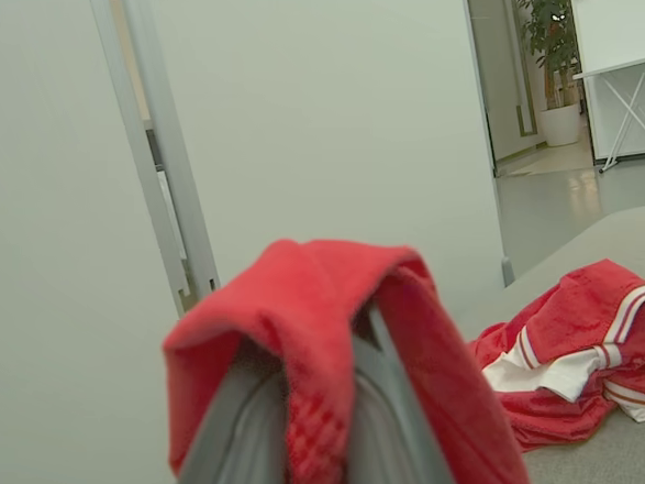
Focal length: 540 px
In this photo, of the point at 444,28 and the point at 152,296, the one closer to the camera is the point at 152,296.
From the camera, the point at 376,95 is more distant than the point at 99,1 by 0.407 m.
Subtracting the depth of the point at 202,208 from that of the point at 635,127 gives 2.653 m.
Looking through the camera, the point at 71,354 is about 0.656 m away.
The real-world distance between the point at 71,354 and the point at 635,127 is approximately 3.713 m.
